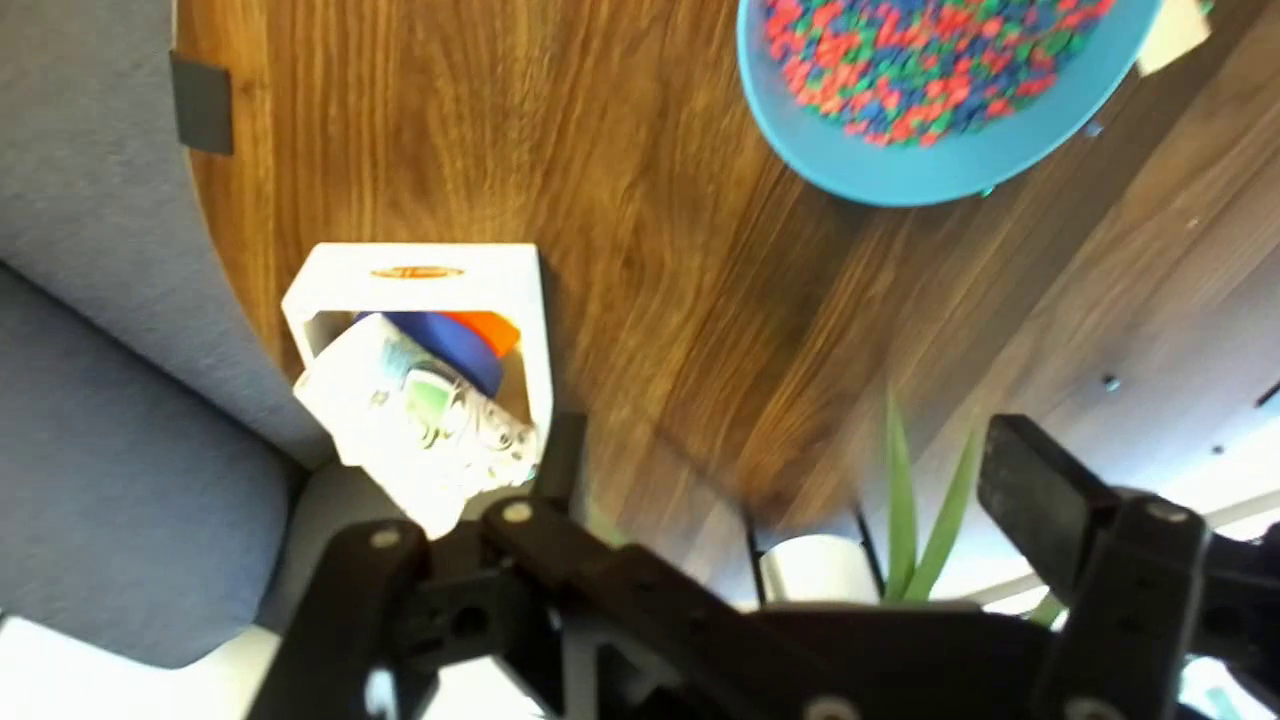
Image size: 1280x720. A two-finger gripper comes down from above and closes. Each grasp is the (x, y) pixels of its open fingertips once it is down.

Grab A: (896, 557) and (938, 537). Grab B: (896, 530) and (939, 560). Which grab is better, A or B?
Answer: B

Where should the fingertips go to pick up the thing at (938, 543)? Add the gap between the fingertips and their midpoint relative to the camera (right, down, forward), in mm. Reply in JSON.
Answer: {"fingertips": [[869, 547], [966, 544]], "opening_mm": 69, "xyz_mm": [194, 130, 523]}

